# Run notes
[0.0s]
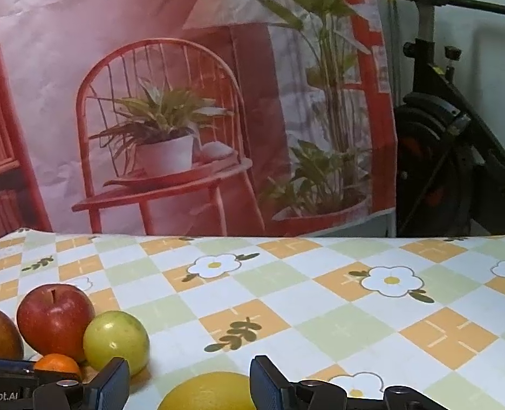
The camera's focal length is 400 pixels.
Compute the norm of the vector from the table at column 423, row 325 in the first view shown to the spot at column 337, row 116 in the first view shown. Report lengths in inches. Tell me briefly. About 36.9 in.
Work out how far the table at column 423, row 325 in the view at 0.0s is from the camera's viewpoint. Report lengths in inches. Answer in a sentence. It's roughly 10.6 in from the lens.
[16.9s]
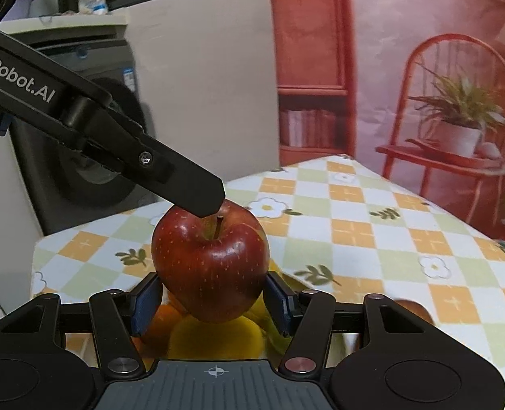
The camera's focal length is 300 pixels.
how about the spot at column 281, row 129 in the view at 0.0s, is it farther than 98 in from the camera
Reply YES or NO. NO.
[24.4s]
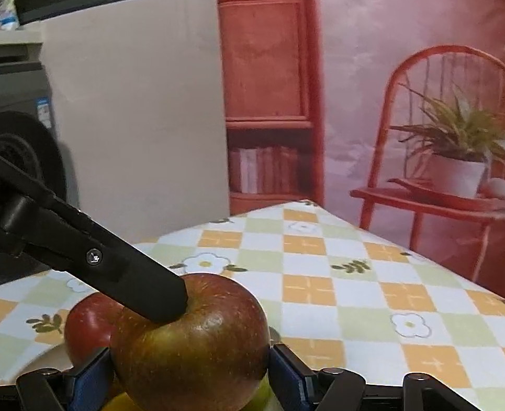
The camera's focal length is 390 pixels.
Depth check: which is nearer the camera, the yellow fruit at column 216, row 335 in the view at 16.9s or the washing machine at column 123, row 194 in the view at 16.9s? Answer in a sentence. That would be the yellow fruit.
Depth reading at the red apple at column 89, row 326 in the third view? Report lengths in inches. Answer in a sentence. That's 7.9 in.
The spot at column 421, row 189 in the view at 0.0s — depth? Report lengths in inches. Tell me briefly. Looks like 50.0 in.
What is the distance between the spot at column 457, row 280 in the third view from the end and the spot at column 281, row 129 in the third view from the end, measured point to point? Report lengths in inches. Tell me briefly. Looks like 31.6 in.
